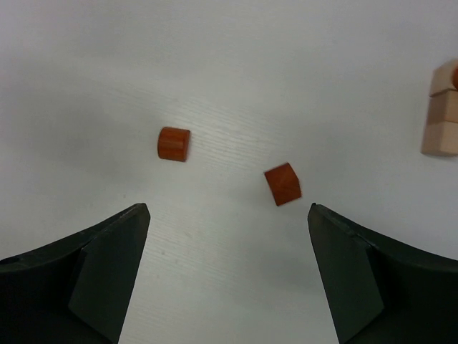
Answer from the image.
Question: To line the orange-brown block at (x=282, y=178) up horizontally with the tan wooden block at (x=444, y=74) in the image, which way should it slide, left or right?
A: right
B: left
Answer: A: right

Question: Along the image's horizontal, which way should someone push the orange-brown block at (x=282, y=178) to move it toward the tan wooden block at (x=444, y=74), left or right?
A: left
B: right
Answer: B: right

